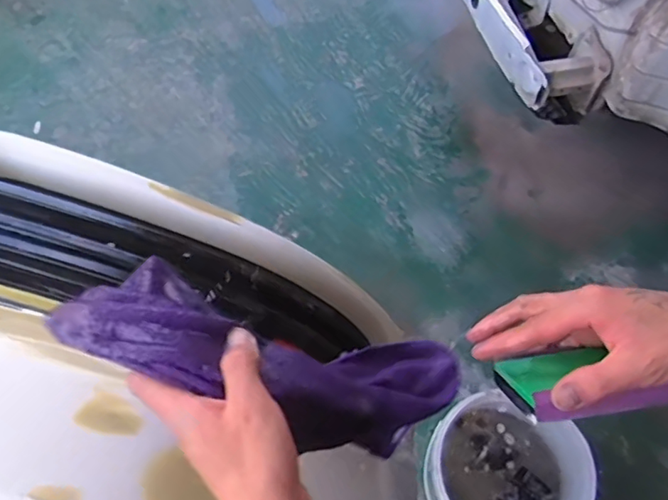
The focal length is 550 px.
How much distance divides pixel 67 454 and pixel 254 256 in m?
0.270

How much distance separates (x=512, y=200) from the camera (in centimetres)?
160.9

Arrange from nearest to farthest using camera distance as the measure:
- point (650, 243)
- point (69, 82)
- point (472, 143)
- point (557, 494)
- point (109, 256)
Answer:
point (109, 256) < point (557, 494) < point (650, 243) < point (472, 143) < point (69, 82)

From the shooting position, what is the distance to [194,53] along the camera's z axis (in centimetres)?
189.5

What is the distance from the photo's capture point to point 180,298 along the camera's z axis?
374mm

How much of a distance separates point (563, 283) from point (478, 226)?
28.1cm

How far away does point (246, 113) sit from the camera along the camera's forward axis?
5.881 feet

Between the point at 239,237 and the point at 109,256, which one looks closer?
the point at 109,256

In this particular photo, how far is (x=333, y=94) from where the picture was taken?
5.932 feet

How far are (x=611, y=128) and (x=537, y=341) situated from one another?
1242 mm

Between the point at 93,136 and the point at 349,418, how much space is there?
1.698 m

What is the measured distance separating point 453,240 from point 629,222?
47.1cm

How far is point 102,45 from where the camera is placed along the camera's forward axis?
1958 mm

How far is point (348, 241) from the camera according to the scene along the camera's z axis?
1.566 m

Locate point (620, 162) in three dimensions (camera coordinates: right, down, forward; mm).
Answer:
(768, -233, 1461)

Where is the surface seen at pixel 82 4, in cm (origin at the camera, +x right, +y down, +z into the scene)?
(-93.8, -91.4, 203.2)

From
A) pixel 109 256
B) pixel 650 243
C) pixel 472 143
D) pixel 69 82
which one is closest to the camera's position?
pixel 109 256

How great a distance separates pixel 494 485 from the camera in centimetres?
111.2

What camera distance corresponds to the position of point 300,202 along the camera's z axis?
165.1cm

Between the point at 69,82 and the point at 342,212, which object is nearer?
the point at 342,212

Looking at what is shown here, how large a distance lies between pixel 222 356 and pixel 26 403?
226mm

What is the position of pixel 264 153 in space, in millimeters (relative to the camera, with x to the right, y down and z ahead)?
(-219, -305, 1728)

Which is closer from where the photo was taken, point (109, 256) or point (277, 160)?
point (109, 256)
